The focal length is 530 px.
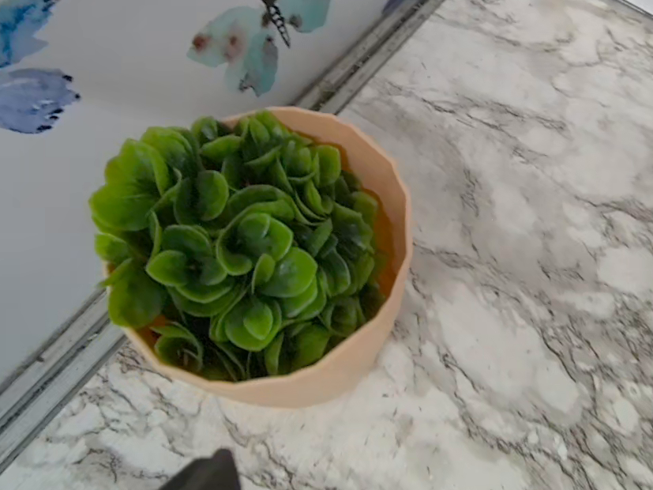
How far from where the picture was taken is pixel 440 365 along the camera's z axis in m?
0.351

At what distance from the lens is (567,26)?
460mm

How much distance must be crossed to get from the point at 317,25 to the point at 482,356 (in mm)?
313

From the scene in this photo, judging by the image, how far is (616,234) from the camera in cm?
36.7

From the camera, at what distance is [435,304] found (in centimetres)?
36.8

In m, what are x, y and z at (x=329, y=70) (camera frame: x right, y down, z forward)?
(0.005, -0.161, 0.531)

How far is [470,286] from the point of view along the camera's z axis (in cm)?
37.0

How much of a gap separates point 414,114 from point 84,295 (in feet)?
0.870

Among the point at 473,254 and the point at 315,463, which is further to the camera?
the point at 473,254

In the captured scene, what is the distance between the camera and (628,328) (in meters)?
0.338

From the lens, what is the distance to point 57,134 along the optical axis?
14.80 inches

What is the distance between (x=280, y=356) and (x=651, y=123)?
0.358 meters

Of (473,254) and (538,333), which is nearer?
(538,333)

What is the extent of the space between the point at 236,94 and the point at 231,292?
253mm

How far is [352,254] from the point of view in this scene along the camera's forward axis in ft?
0.928

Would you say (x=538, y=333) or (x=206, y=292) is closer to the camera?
(x=206, y=292)

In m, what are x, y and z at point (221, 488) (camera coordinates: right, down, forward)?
(-0.017, 0.040, 0.110)
